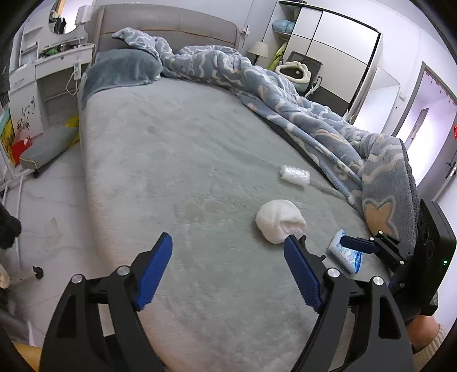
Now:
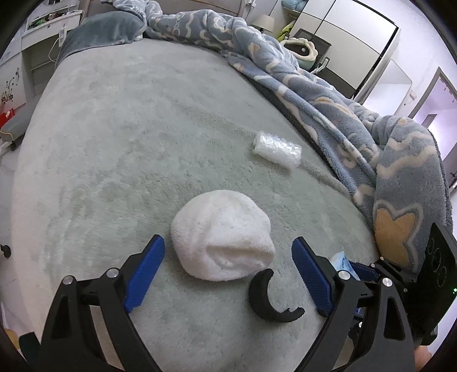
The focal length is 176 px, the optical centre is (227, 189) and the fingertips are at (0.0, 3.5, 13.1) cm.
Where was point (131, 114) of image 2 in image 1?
[199, 156]
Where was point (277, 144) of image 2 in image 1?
[295, 172]
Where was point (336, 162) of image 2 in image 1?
[333, 178]
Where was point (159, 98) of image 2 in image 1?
[212, 143]
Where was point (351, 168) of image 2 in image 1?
[344, 180]
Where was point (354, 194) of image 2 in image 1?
[348, 197]
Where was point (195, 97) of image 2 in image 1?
[234, 141]
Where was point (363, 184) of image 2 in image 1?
[354, 189]
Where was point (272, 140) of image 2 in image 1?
[292, 169]
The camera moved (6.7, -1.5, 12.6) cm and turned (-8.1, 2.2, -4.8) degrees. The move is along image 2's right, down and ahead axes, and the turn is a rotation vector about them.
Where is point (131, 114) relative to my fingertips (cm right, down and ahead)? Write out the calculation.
Same point in image 1: (199, 156)
Lens distortion: too large to triangulate
Depth ≈ 18.7 cm
Right of the camera ≈ -12.3 cm
Down from the camera ≈ -9.6 cm
Offset = (right, down, depth) - fingertips = (-12.3, -9.6, 18.7) - (0.0, 3.5, 13.1) = (-12.3, -13.1, 5.6) cm
If I closed now, would that point be between the fingertips? no
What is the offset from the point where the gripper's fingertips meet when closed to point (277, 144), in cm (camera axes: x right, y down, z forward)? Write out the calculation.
Same point in image 1: (295, 172)
Lens distortion: too large to triangulate
Depth ≈ 20.1 cm
Right of the camera ≈ 6.1 cm
Down from the camera ≈ -5.5 cm
Offset = (right, down, depth) - fingertips = (6.1, -5.5, 20.1) - (0.0, 3.5, 13.1) = (6.1, -9.0, 7.0) cm
If I closed now, would that point be between the fingertips? no
